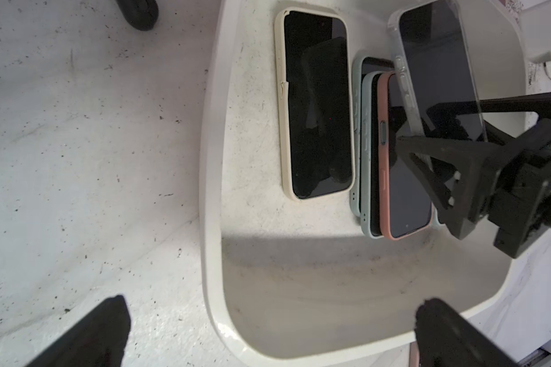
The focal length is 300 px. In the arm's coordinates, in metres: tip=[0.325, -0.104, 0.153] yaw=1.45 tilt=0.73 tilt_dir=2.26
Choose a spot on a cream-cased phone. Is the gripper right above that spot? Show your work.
Cream-cased phone: at (313, 103)
Spot straight below the gripper: (214, 261)
Error right in the picture: about 0.113 m
Error up in the picture: about 0.090 m
Picture right, in the arm's axes = (cos(yaw), sin(yaw)) = (cos(1.45), sin(1.45)) = (0.121, 0.993)
Picture up, in the arm's axes = (-sin(yaw), cos(yaw)) = (-0.993, 0.121)
Move = error right * picture right + error up * picture up = 0.113 * (0.121, 0.993) + 0.090 * (-0.993, 0.121) = (-0.076, 0.123) m
Target = tip + move = (0.325, -0.104) + (-0.076, 0.123) = (0.249, 0.019) m
Distance to move = sqrt((-0.076)^2 + 0.123^2) = 0.145 m
Lined up (within 0.02 m)? 0.145 >= 0.02, so no
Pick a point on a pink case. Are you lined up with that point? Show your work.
Pink case: at (407, 201)
Spot straight below the gripper: (214, 261)
Error right in the picture: about 0.219 m
Error up in the picture: about 0.004 m
Picture right, in the arm's axes = (cos(yaw), sin(yaw)) = (cos(1.45), sin(1.45)) = (0.121, 0.993)
Picture up, in the arm's axes = (-sin(yaw), cos(yaw)) = (-0.993, 0.121)
Move = error right * picture right + error up * picture up = 0.219 * (0.121, 0.993) + 0.004 * (-0.993, 0.121) = (0.023, 0.218) m
Target = tip + move = (0.325, -0.104) + (0.023, 0.218) = (0.348, 0.114) m
Distance to move = sqrt(0.023^2 + 0.218^2) = 0.219 m
Lined up (within 0.02 m)? 0.219 >= 0.02, so no
